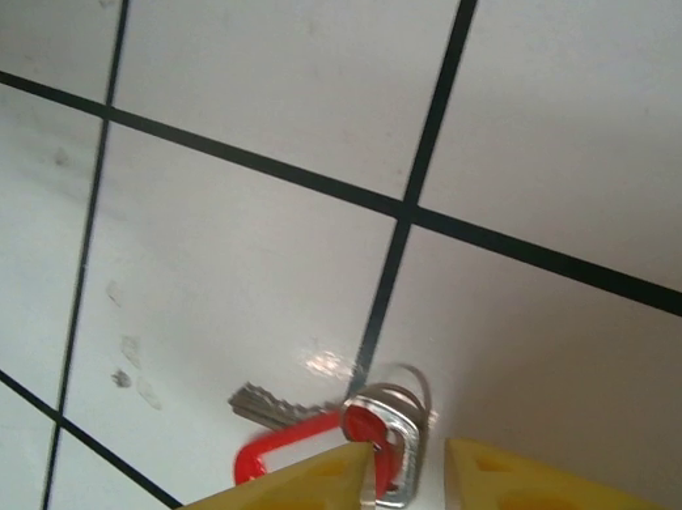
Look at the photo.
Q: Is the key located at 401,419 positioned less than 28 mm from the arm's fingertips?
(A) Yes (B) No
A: A
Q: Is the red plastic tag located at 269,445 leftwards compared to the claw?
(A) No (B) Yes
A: B
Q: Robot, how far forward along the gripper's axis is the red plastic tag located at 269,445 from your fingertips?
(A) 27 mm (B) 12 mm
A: A
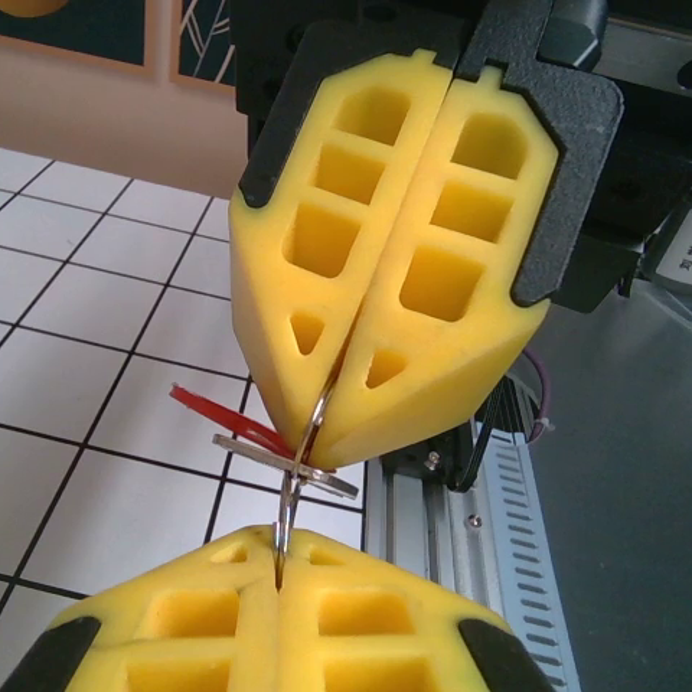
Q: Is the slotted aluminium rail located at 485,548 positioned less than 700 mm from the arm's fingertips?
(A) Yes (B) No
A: A
